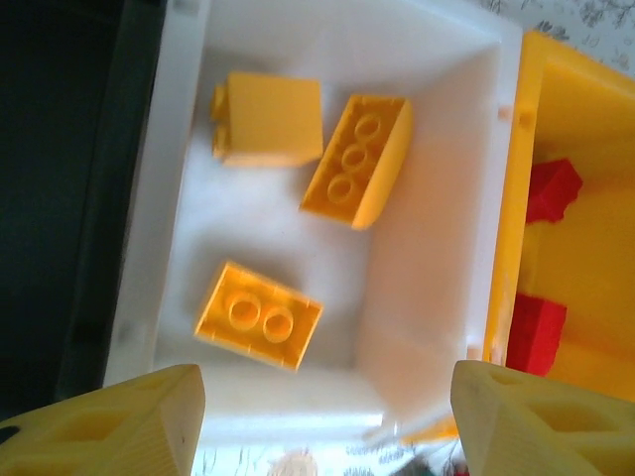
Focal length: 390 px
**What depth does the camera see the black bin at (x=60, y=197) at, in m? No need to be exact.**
Measured from the camera, the black bin at (x=60, y=197) is 0.16 metres away.

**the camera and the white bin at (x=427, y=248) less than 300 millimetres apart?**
yes

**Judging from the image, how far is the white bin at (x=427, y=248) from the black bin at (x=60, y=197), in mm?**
The black bin at (x=60, y=197) lies at a distance from the white bin at (x=427, y=248) of about 153 millimetres.

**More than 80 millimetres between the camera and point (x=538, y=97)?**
yes

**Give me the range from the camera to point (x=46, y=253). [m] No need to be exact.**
Relative to the camera, point (x=46, y=253) sits at a depth of 0.16 metres.

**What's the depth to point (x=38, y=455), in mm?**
From where the picture was taken, point (x=38, y=455) is about 58 millimetres away.

